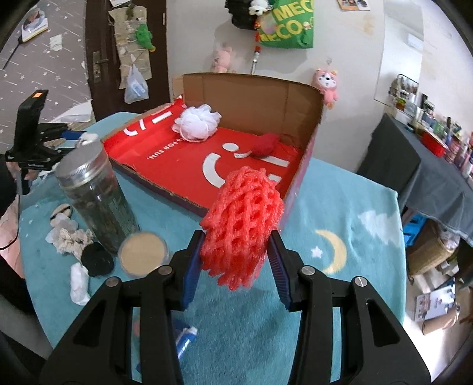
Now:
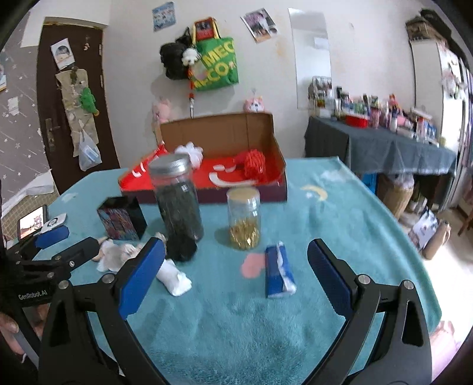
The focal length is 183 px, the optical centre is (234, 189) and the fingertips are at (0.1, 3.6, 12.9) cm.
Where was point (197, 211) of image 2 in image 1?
[124, 226]
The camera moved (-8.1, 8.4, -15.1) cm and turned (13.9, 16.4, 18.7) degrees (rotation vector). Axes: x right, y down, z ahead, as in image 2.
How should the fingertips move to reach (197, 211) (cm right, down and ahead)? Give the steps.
In image 1: (124, 226)
Lens distortion: too large to triangulate
Depth by eye ≈ 25.2 cm
Right of the camera ≈ -5.3 cm
Down from the camera ≈ 3.2 cm
Offset = (right, down, depth) − fingertips = (-5.3, 3.2, 25.2) − (0.1, 3.6, 12.9) = (-5.4, -0.4, 12.3) cm
Between the fingers? no
